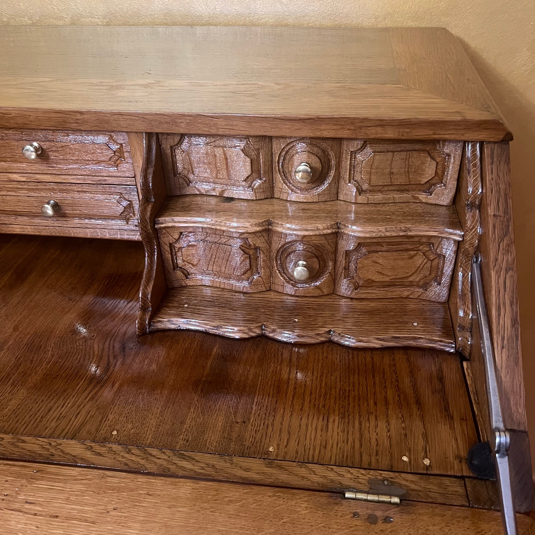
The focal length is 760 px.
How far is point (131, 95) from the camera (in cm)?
69.9
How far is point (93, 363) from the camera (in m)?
0.726
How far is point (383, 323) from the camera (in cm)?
72.8
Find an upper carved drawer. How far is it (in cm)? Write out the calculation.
Position in the image: (311, 168)
Endpoints: (163, 161), (457, 172)
Size in pixels = √((457 − 163)² + (172 − 161)²) = 294 px
Real size ≈ 26.9 cm
Depth = focal length × real size ÷ size in pixels = 760 × 26.9 ÷ 294 = 69.5 cm
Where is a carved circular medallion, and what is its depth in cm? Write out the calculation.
Position in the image: (311, 160)
Endpoints: (278, 159), (334, 172)
Size in pixels = √((334 − 278)² + (172 − 159)²) = 57 px
Real size ≈ 5.2 cm
Depth = focal length × real size ÷ size in pixels = 760 × 5.2 ÷ 57 = 69.3 cm
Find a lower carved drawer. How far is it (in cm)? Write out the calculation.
Position in the image: (310, 247)
Endpoints: (160, 240), (454, 253)
Size in pixels = √((454 − 160)² + (253 − 240)²) = 294 px
Real size ≈ 27.7 cm
Depth = focal length × real size ÷ size in pixels = 760 × 27.7 ÷ 294 = 71.6 cm
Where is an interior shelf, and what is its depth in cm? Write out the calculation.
Position in the image: (309, 318)
Endpoints: (159, 307), (450, 327)
Size in pixels = √((450 − 159)² + (327 − 307)²) = 292 px
Real size ≈ 28.3 cm
Depth = focal length × real size ÷ size in pixels = 760 × 28.3 ÷ 292 = 73.7 cm
